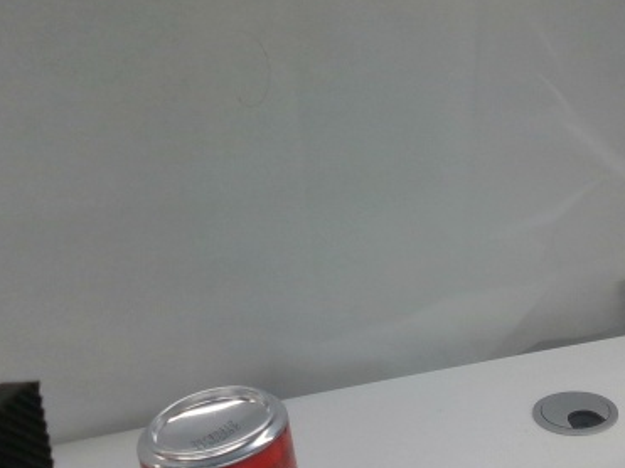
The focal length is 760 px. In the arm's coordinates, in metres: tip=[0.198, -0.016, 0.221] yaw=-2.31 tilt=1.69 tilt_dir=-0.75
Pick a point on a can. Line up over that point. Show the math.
Can: pixel (214, 443)
Going straight down, the gripper lands: below the image
Error right in the image ≈ -0.061 m
Error up in the image ≈ 0.139 m
Image right, in the arm's axes = (cos(yaw), sin(yaw)) = (cos(-2.31), sin(-2.31)) = (-0.674, -0.739)
Image up, in the arm's axes = (-sin(yaw), cos(yaw)) = (0.739, -0.674)
Move = error right · image right + error up · image up = -0.061 · (-0.674, -0.739) + 0.139 · (0.739, -0.674) = (0.144, -0.049) m
Target = tip + move = (0.198, -0.016) + (0.144, -0.049) = (0.342, -0.065) m
Distance to move = √(0.144² + (-0.049)²) = 0.152 m
Lined up before the move (within 0.02 m)? 0.152 ≥ 0.02, so no
